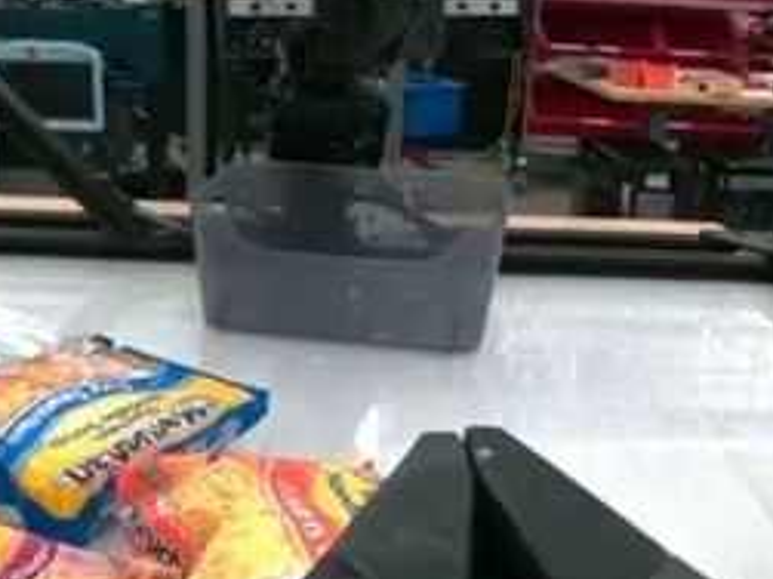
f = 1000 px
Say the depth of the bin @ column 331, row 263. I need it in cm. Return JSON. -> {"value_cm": 59.8}
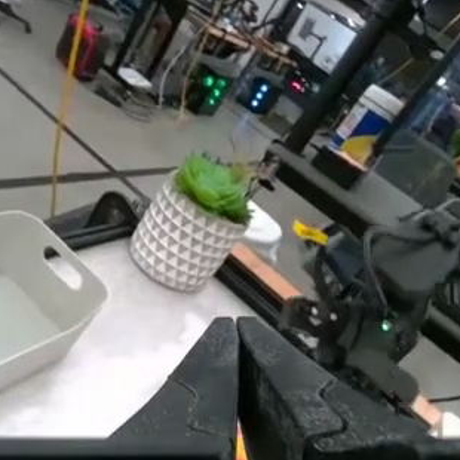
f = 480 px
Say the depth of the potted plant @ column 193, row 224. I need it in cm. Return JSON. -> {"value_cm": 62.0}
